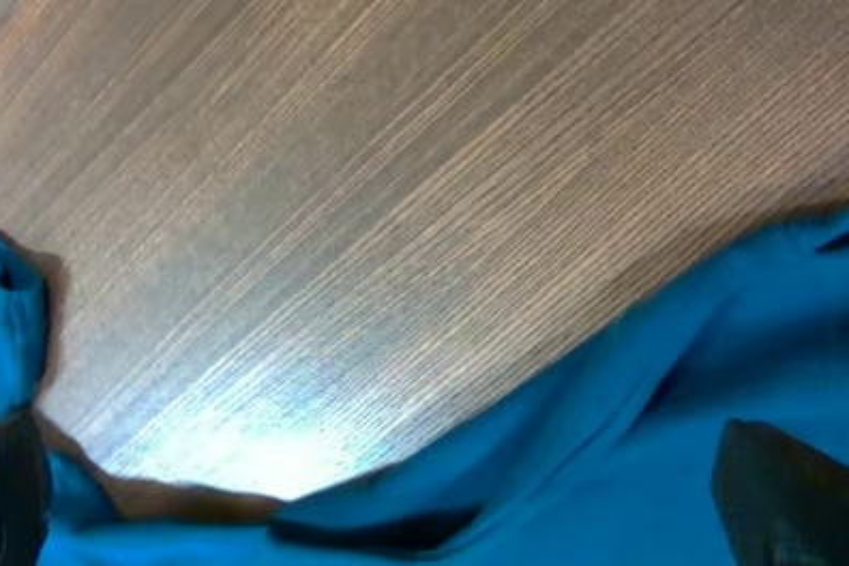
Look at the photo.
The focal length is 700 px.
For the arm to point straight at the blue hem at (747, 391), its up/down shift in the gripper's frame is 8 centimeters down.
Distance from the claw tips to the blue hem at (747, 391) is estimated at 17 centimeters.
